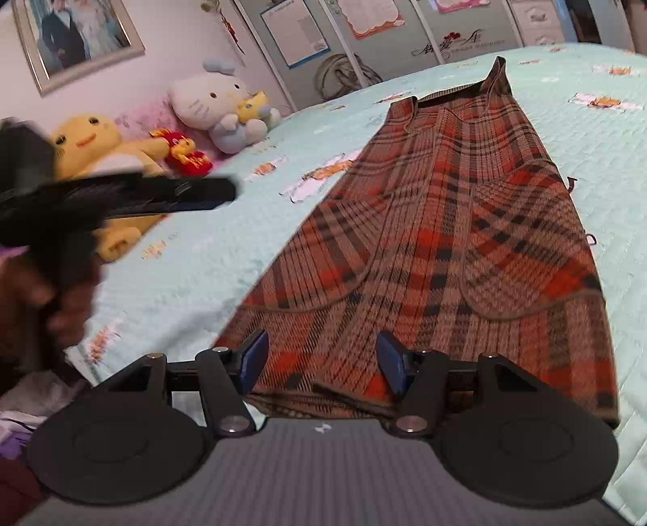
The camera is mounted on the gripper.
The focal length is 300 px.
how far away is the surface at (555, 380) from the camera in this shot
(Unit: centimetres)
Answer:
8.8 cm
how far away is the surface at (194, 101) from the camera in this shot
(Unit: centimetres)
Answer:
120.8 cm
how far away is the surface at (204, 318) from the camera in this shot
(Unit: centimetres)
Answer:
30.3 cm
